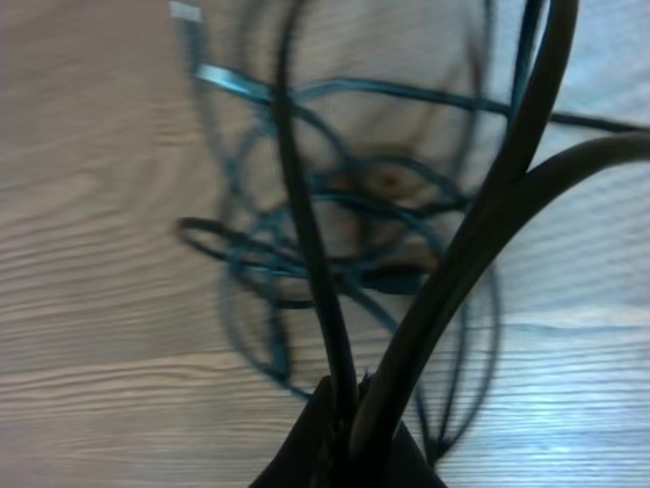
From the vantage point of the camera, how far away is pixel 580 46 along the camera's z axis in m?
0.180

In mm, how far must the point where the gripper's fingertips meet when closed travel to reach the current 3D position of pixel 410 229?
140

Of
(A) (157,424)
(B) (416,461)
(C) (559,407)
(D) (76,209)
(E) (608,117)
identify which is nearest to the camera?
(B) (416,461)

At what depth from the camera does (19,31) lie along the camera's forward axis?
25.6 cm

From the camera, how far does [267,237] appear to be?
24.8cm

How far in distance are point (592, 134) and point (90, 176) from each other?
0.889 ft

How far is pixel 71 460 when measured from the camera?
350mm

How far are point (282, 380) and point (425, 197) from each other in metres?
0.142

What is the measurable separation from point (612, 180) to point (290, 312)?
7.01 inches

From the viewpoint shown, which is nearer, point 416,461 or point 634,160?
point 416,461

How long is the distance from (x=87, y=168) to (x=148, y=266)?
0.067 m

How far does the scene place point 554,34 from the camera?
17.9 centimetres

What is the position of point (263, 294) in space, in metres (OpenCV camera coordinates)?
(-0.035, 0.029, 0.259)

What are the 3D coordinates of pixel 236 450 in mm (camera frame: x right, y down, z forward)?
(-59, 139, 299)

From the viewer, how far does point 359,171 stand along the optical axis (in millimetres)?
222

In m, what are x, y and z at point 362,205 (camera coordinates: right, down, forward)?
(0.020, -0.020, 0.227)

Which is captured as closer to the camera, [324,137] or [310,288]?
[324,137]

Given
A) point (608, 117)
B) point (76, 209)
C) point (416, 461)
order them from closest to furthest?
1. point (416, 461)
2. point (608, 117)
3. point (76, 209)

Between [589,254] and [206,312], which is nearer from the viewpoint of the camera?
[589,254]

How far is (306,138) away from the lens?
22.5 centimetres

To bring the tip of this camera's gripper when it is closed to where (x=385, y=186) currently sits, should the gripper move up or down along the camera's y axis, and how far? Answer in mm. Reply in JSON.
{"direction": "up", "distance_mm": 63}

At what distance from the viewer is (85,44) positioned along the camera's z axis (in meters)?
0.247

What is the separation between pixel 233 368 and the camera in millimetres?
280

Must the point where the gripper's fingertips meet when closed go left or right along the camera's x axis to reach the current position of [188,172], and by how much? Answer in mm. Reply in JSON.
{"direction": "left", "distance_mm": 81}

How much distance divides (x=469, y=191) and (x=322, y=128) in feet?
0.259

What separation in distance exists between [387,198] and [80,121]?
182 millimetres

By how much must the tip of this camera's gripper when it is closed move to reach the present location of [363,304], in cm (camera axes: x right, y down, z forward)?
(1.5, -0.1, 14.7)
